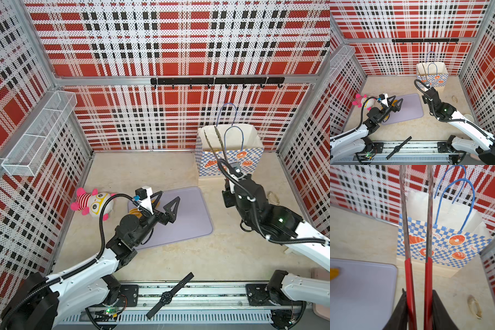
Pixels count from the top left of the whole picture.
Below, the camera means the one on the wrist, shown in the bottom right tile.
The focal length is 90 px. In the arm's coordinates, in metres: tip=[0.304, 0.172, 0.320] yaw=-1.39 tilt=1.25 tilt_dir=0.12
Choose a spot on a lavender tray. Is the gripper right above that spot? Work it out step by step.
Lavender tray: at (356, 293)
Where the gripper would land: (418, 298)
Gap right in the picture ≈ -0.175 m
Gap up in the picture ≈ 0.092 m
Picture right, in the arm's axes = (cos(yaw), sin(yaw)) = (cos(-1.39), sin(-1.39)) = (0.180, -0.984)
Picture up, in the arm's axes = (-sin(yaw), cos(yaw)) = (0.984, 0.180)
Move = gap right × picture right + gap up × picture up = -0.175 × (0.180, -0.984) + 0.092 × (0.984, 0.180) = (0.059, 0.189) m
Target = tip + move = (0.304, 0.172) + (0.059, 0.189) = (0.363, 0.361) m
Distance to move = √(0.059² + 0.189²) = 0.198 m
Lined up (within 0.02 m)? 0.198 ≥ 0.02, so no
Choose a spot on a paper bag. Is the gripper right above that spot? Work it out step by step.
Paper bag: at (442, 245)
Where the gripper would land: (418, 298)
Gap right in the picture ≈ 0.094 m
Gap up in the picture ≈ 0.176 m
Picture right, in the arm's axes = (cos(yaw), sin(yaw)) = (cos(-1.39), sin(-1.39)) = (0.180, -0.984)
Picture up, in the arm's axes = (-sin(yaw), cos(yaw)) = (0.984, 0.180)
Move = gap right × picture right + gap up × picture up = 0.094 × (0.180, -0.984) + 0.176 × (0.984, 0.180) = (0.190, -0.061) m
Target = tip + move = (0.304, 0.172) + (0.190, -0.061) = (0.494, 0.111) m
Distance to move = √(0.190² + (-0.061)²) = 0.200 m
Lined up (within 0.02 m)? 0.200 ≥ 0.02, so no
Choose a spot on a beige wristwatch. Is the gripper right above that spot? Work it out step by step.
Beige wristwatch: at (474, 306)
Where the gripper would land: (418, 298)
Gap right in the picture ≈ 0.295 m
Gap up in the picture ≈ 0.071 m (as if seen from straight overhead; perspective puts the point's pixel below the landing spot)
Picture right, in the arm's axes = (cos(yaw), sin(yaw)) = (cos(-1.39), sin(-1.39)) = (0.180, -0.984)
Picture up, in the arm's axes = (-sin(yaw), cos(yaw)) = (0.984, 0.180)
Move = gap right × picture right + gap up × picture up = 0.295 × (0.180, -0.984) + 0.071 × (0.984, 0.180) = (0.123, -0.277) m
Target = tip + move = (0.304, 0.172) + (0.123, -0.277) = (0.427, -0.105) m
Distance to move = √(0.123² + (-0.277)²) = 0.303 m
Lined up (within 0.02 m)? 0.303 ≥ 0.02, so no
